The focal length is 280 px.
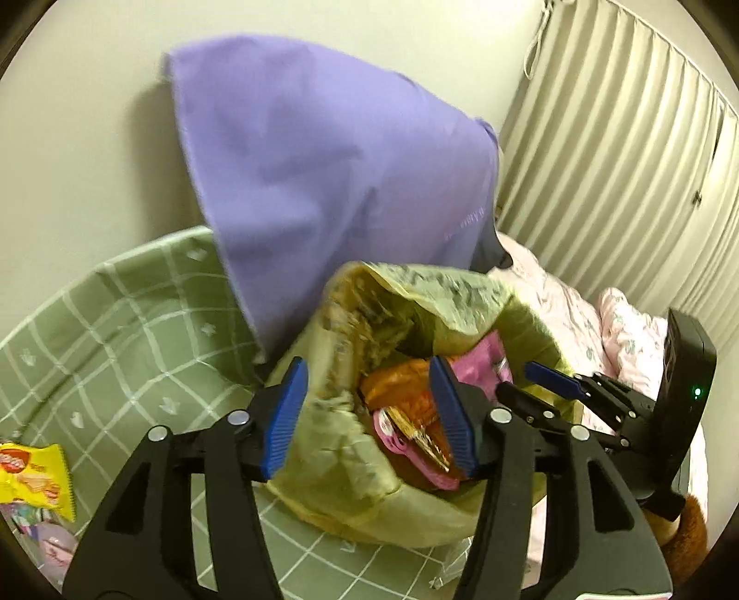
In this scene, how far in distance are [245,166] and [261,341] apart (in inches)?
5.74

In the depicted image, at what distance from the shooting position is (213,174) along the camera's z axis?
0.177 meters

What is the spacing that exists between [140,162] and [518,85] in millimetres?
2022

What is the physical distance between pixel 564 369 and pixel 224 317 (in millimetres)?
329

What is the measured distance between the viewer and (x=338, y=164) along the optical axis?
228mm

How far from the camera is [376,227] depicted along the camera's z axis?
0.927 ft

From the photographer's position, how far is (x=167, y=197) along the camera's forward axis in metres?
0.211

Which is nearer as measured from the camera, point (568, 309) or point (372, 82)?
point (372, 82)

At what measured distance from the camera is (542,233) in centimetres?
162.6

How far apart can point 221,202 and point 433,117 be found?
33.7cm

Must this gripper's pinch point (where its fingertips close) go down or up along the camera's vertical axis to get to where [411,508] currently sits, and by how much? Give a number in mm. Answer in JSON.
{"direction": "down", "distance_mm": 82}

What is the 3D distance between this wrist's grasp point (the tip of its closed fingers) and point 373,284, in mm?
80

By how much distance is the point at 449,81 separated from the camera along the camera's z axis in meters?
0.541

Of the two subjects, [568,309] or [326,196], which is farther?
[568,309]

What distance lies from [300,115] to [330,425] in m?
0.231

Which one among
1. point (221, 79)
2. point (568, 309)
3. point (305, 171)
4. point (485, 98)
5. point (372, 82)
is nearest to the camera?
point (221, 79)

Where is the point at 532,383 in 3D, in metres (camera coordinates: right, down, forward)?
(0.157, 0.082, 0.225)

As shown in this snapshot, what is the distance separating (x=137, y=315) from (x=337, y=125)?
24.3 cm

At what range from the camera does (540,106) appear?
1.233 meters

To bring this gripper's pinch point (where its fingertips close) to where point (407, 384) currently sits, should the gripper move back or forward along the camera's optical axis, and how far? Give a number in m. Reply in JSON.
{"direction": "forward", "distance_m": 0.083}

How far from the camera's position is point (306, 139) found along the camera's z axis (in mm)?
209

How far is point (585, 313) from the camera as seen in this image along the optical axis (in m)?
1.194

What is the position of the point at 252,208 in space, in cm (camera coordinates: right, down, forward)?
(-8.7, -6.7, 20.1)

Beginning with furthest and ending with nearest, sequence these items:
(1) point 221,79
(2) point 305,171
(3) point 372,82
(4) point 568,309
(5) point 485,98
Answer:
1. (4) point 568,309
2. (5) point 485,98
3. (3) point 372,82
4. (2) point 305,171
5. (1) point 221,79

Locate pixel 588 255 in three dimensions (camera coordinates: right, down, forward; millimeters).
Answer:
(1525, -275, 1489)

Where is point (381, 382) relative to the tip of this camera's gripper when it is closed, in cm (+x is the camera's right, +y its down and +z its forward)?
(1.3, 3.4, 8.7)

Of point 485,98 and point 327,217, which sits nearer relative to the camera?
point 327,217
